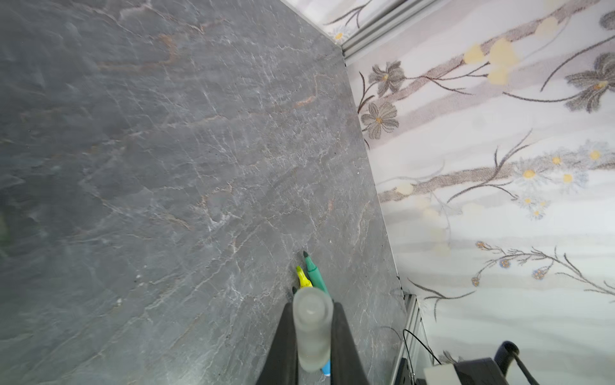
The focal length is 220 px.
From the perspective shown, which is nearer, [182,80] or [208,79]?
[182,80]

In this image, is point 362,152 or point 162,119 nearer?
point 162,119

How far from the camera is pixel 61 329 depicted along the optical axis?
0.120 m

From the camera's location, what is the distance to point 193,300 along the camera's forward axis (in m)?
0.175

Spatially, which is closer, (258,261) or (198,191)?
(198,191)

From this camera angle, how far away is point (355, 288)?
15.33 inches

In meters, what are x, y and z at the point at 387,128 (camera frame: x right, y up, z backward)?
(0.213, 0.167, -0.629)

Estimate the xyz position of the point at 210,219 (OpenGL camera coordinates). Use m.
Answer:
(-0.097, -0.025, -0.199)

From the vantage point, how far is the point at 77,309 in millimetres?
126

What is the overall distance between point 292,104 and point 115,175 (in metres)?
0.249

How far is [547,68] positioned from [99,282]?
74.4 centimetres

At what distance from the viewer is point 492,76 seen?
48.8 centimetres

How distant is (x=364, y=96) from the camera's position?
646 millimetres

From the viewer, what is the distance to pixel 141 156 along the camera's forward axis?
0.165 m

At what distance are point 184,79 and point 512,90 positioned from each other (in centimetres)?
63.2

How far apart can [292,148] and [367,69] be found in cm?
45.1

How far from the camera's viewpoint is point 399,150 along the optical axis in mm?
621

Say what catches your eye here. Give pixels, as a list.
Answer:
- translucent greyish pen cap [313,336]
